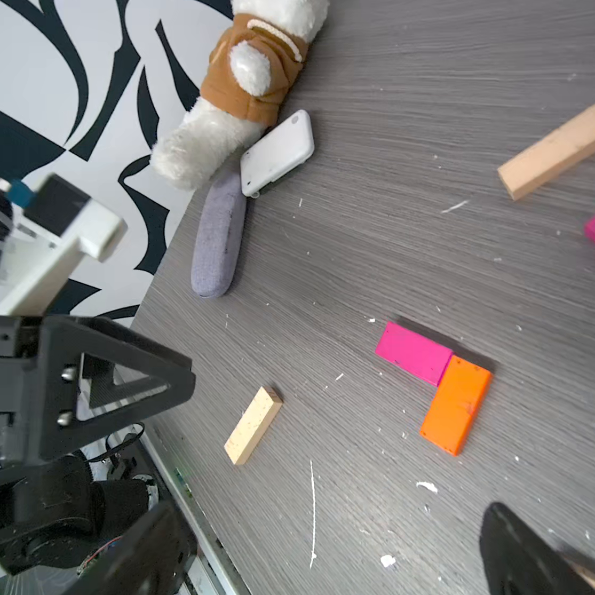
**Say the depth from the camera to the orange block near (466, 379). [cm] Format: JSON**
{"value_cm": 25.4}

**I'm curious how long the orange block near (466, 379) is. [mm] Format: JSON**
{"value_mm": 59}

